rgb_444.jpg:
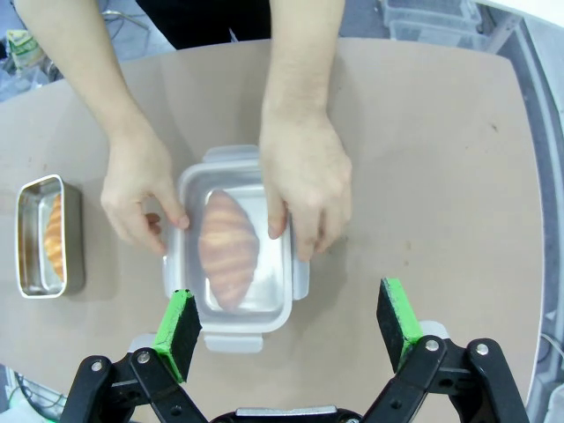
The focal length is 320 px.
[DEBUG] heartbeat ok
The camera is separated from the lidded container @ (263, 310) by 38 cm.
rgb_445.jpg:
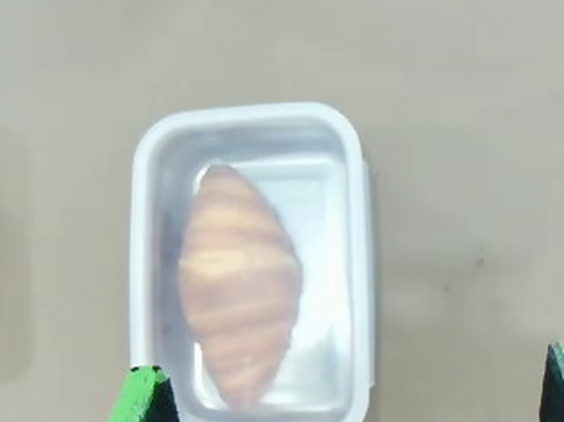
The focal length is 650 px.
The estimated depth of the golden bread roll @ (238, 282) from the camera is 36 cm.
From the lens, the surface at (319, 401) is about 39 cm away.
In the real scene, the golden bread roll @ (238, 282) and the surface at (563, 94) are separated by 23 cm, point to point.
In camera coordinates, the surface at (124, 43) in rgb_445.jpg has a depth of 46 cm.
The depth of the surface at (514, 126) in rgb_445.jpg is 39 cm.
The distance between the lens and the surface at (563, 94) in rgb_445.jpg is 38 cm.
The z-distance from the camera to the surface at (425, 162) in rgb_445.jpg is 40 cm.
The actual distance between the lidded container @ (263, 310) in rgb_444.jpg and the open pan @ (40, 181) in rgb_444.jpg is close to 39 cm.
